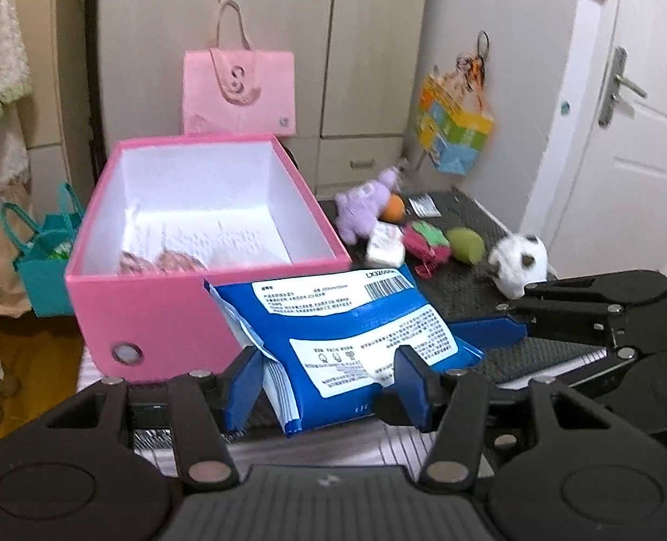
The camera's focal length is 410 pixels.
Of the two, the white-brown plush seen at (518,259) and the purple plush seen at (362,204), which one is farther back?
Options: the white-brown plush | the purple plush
the purple plush

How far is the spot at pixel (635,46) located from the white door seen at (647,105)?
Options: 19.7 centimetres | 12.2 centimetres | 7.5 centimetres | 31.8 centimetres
19.7 centimetres

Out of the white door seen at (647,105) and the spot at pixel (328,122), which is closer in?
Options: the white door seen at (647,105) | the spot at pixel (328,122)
the white door seen at (647,105)

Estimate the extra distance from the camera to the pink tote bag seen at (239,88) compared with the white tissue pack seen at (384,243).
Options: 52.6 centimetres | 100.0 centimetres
52.6 centimetres

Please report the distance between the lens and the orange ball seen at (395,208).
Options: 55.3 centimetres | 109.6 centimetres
55.3 centimetres

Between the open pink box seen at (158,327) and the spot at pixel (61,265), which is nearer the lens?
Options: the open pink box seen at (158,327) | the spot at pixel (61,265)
the open pink box seen at (158,327)

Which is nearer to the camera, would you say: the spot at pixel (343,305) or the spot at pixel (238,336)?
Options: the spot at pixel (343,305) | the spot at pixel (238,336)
the spot at pixel (238,336)

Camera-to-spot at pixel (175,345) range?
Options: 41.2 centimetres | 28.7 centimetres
28.7 centimetres

